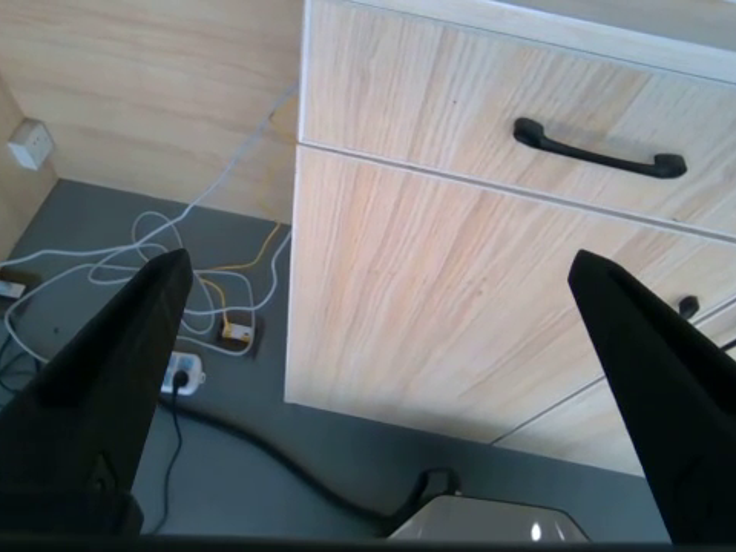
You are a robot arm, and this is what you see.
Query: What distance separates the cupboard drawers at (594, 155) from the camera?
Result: approximately 0.365 metres
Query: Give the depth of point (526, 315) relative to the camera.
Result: approximately 0.590 metres
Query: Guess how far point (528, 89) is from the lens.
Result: approximately 0.344 metres
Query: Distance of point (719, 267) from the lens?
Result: approximately 0.473 metres
